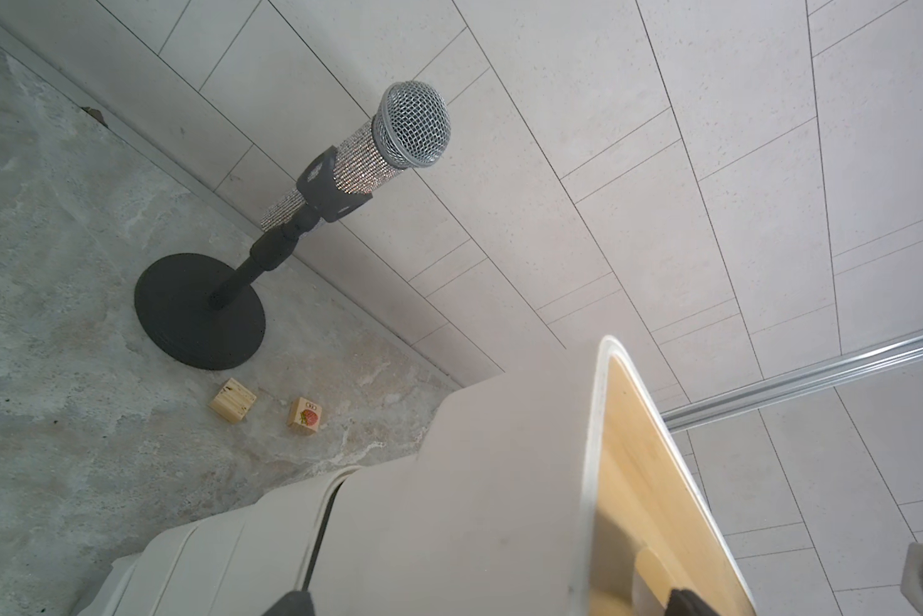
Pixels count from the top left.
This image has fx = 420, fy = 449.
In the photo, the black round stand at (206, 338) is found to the left of the gripper.
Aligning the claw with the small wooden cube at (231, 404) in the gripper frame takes 25cm to the left and 12cm down.
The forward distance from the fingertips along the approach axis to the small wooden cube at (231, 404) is 28cm.
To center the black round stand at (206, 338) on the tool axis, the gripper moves 27cm to the left and 7cm down.
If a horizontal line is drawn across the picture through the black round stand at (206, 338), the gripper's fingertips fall below it.
